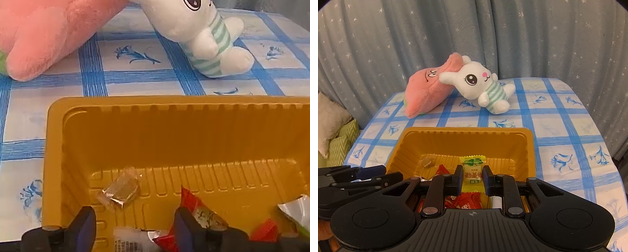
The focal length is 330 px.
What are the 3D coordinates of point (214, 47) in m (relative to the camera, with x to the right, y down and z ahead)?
(0.069, -0.091, 0.365)

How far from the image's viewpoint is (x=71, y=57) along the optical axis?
41.9cm

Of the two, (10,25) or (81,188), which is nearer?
(81,188)

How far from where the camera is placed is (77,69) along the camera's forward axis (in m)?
0.402

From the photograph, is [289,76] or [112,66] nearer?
[112,66]

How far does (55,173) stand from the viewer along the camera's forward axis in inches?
8.14

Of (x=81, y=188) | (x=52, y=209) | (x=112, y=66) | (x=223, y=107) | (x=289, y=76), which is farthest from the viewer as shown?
(x=289, y=76)

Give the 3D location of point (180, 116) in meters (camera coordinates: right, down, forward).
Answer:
(0.021, -0.008, 0.272)

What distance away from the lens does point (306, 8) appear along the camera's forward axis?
705mm

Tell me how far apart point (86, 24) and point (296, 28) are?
449 millimetres

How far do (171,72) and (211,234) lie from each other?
340mm

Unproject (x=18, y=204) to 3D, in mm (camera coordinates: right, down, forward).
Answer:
(-116, 66, 254)

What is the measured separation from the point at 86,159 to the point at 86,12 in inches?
6.82

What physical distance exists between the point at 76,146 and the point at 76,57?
201mm

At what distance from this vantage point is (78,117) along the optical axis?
25.2 cm

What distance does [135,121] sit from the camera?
266mm

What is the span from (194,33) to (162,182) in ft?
0.567

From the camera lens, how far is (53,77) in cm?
38.4

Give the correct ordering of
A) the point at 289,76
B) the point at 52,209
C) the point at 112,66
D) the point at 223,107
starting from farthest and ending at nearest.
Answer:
the point at 289,76 > the point at 112,66 > the point at 223,107 > the point at 52,209

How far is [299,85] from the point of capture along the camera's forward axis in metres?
0.443

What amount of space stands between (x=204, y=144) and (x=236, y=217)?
71 millimetres

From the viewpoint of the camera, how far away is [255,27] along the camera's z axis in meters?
0.567

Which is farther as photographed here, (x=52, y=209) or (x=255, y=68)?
(x=255, y=68)
